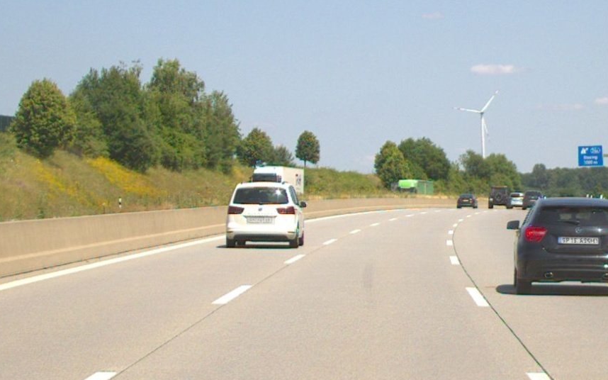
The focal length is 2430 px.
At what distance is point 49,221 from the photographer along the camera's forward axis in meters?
44.1

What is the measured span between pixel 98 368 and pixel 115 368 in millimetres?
163

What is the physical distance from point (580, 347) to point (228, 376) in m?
4.85

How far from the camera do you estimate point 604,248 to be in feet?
110

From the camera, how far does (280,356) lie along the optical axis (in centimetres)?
2129

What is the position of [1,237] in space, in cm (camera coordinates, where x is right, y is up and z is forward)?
(-483, -75, 3902)

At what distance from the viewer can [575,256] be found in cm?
3366

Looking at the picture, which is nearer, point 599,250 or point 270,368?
point 270,368

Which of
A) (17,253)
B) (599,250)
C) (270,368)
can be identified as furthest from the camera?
(17,253)

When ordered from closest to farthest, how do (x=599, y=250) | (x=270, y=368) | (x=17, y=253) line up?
(x=270, y=368)
(x=599, y=250)
(x=17, y=253)

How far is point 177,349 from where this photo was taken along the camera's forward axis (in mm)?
22162

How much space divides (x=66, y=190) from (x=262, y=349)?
26704 mm

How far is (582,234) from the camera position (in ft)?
110

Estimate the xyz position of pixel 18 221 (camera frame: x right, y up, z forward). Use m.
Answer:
(-4.76, -0.52, 40.90)

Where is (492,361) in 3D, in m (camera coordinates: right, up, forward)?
(1.63, -1.48, 20.97)

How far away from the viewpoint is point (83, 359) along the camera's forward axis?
68.4 feet

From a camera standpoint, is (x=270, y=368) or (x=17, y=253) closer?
(x=270, y=368)

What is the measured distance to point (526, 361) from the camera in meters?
21.1

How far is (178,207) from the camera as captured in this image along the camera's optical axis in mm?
64803

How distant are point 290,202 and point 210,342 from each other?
119 feet

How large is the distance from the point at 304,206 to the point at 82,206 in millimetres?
9135

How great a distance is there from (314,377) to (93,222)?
30.6 meters
